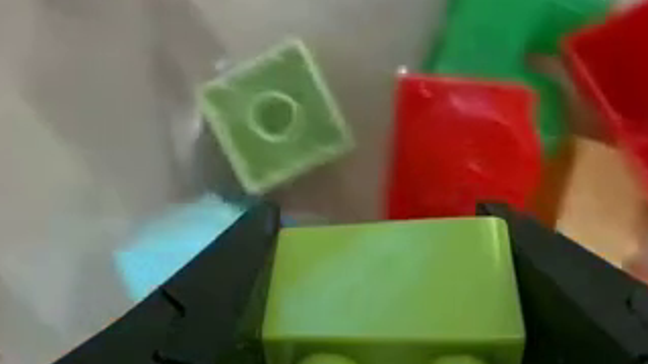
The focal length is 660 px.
Estimate the lime-green block located at (273, 112)'s real width, not how big it looks in the image. Report lengths in cm.
=> 3.2cm
Which of the lime-green block located at (273, 112) and the lime green block located at (395, 320) is at the greater distance from the camera?
=> The lime-green block
